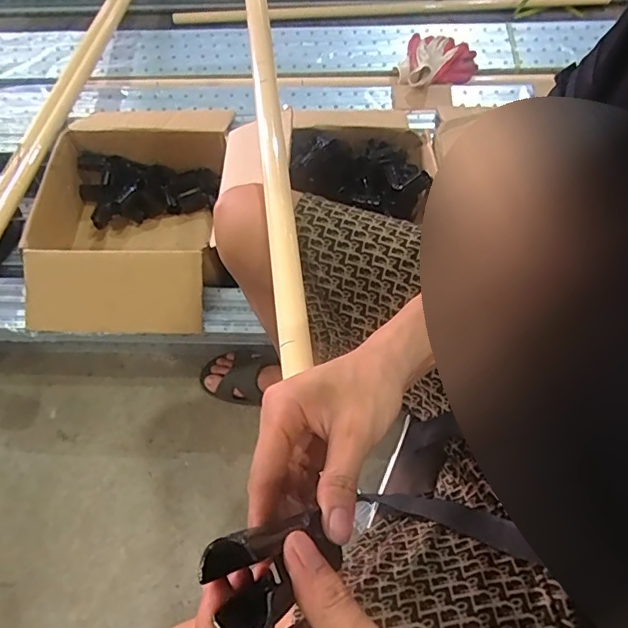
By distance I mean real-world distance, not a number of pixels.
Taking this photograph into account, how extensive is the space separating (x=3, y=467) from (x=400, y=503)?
30.33 inches

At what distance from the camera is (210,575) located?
23.3 cm

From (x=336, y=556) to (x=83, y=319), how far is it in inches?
28.55

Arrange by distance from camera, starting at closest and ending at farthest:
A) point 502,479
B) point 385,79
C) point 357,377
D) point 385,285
point 357,377
point 502,479
point 385,285
point 385,79

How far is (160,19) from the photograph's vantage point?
4.712ft

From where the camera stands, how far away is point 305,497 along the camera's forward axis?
0.324m

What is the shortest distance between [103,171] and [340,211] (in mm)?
692

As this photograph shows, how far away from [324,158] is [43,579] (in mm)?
864

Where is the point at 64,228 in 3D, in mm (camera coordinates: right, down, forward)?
(-488, -167, 1028)

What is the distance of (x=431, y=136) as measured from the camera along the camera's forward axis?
98.9cm

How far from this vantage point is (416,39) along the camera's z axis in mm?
1273

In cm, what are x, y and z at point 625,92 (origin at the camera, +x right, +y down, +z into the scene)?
(19.9, -14.1, 33.6)

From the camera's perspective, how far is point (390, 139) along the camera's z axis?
3.299ft

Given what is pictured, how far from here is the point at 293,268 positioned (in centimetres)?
48.9

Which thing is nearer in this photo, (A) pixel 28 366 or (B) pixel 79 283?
(B) pixel 79 283

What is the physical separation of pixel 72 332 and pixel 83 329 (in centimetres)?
2.2

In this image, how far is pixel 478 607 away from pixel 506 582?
1.12 inches

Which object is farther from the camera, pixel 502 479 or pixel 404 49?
pixel 404 49

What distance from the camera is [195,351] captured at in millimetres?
1012

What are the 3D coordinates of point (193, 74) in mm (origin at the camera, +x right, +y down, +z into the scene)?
(-289, -574, 1257)

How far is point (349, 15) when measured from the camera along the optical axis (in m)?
1.397

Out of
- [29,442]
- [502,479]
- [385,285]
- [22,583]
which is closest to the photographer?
[502,479]

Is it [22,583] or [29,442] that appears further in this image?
[29,442]
